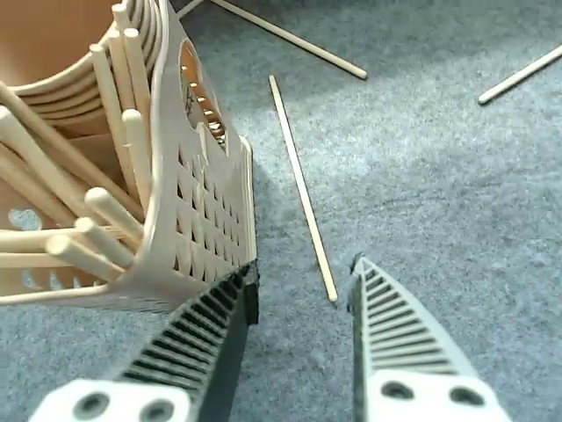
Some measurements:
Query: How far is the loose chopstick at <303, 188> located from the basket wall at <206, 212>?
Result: Approximately 11.3 centimetres
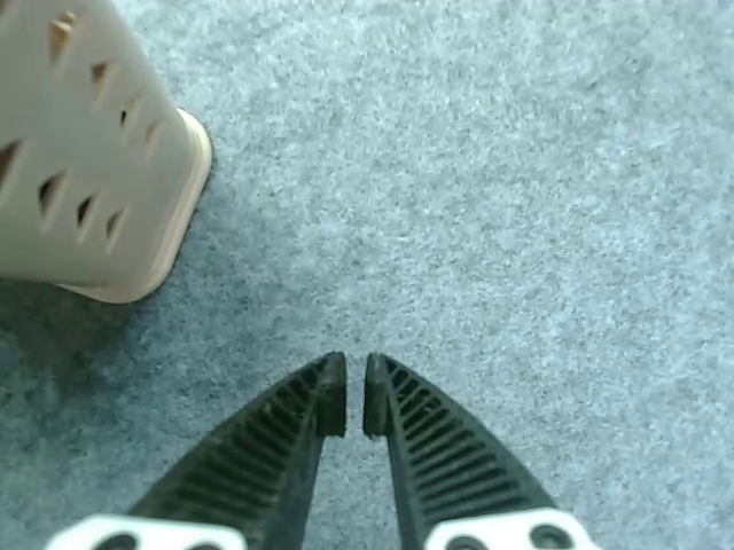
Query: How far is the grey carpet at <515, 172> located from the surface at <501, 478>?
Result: Approximately 13.7 centimetres
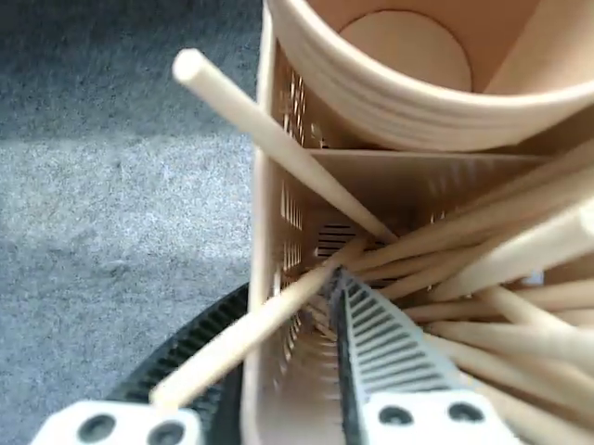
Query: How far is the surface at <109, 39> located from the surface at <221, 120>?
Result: Approximately 5.4 centimetres
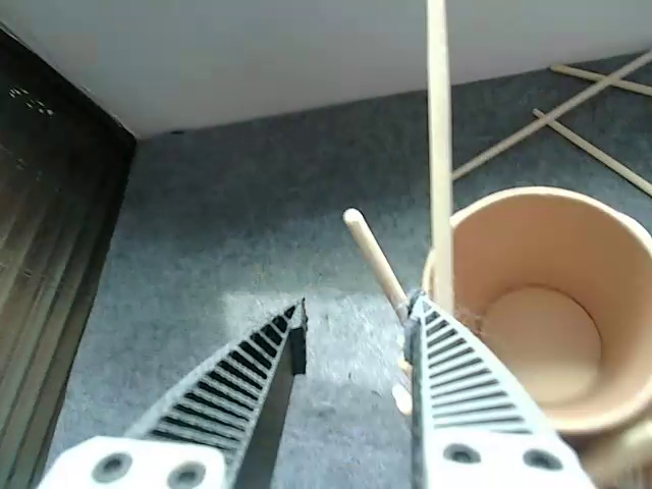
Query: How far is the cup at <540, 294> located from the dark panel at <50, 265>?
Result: Approximately 45.5 centimetres
